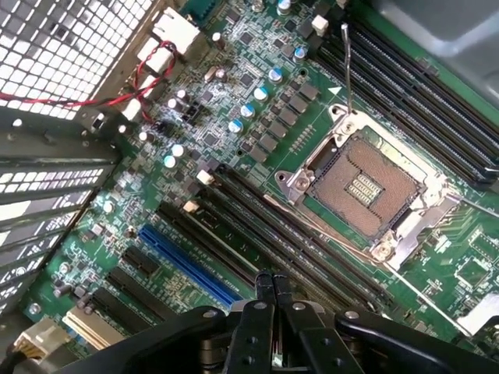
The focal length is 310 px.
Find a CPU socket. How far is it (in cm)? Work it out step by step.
Location: (366, 182)
Opposite edges: (341, 218), (404, 141)
Apparent size = sqrt((404 - 341)**2 + (218 - 141)**2) = 99 px
True size ~ 6.4 cm
Depth = focal length * true size / apparent size = 310 * 6.4 / 99 = 20.0 cm
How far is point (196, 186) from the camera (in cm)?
19.3
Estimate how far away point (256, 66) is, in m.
0.202
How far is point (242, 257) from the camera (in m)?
0.182
